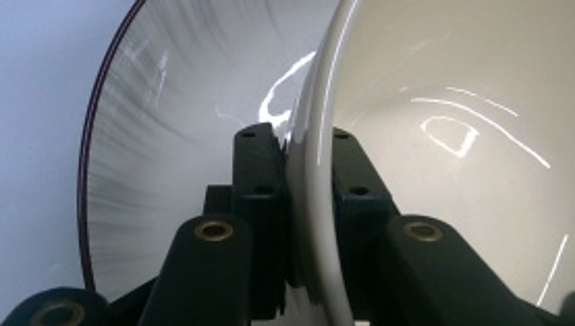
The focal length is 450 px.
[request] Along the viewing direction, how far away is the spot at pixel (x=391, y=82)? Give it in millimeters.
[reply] Its depth is about 136 millimeters.
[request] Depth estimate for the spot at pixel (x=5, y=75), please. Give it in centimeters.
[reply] The depth is 11.8 centimeters.
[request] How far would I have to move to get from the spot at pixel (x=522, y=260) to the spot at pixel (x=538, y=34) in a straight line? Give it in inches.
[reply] Estimated: 2.7 inches.
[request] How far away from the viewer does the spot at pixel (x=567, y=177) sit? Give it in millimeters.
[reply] Estimated at 153 millimeters.
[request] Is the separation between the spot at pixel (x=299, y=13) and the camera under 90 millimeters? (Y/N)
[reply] N
